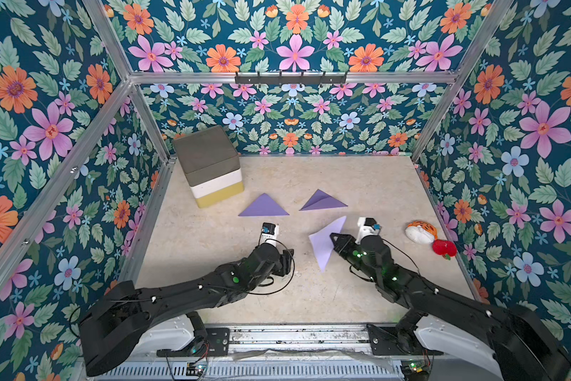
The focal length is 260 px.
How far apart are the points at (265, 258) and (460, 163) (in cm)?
83.2
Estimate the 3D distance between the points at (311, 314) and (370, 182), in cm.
60.0
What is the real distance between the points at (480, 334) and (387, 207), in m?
0.623
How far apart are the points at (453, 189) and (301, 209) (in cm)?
59.4
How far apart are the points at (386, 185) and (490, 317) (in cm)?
70.7
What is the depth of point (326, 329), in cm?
78.5
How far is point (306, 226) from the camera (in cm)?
99.7
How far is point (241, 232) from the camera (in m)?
0.986
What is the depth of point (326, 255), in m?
0.807
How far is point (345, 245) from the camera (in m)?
0.735
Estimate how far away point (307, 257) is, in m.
0.915
